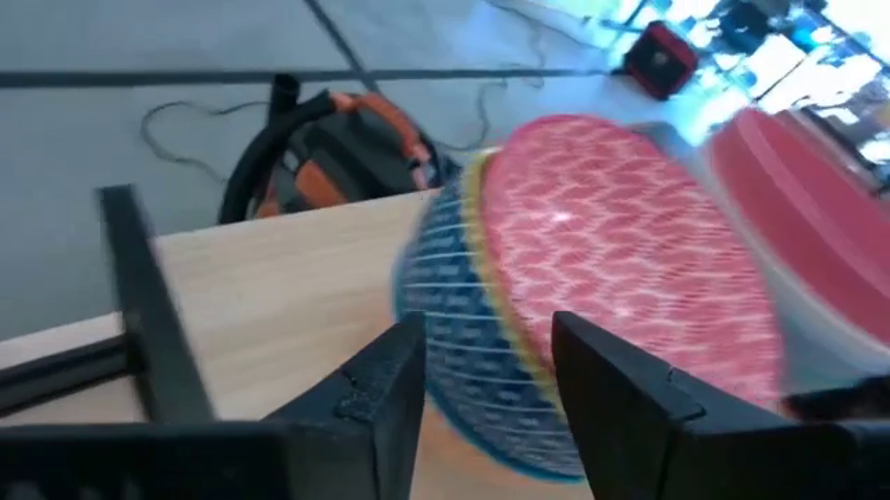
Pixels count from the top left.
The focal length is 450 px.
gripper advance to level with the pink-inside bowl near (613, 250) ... 51 mm
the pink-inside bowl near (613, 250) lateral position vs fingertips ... right: 47 mm
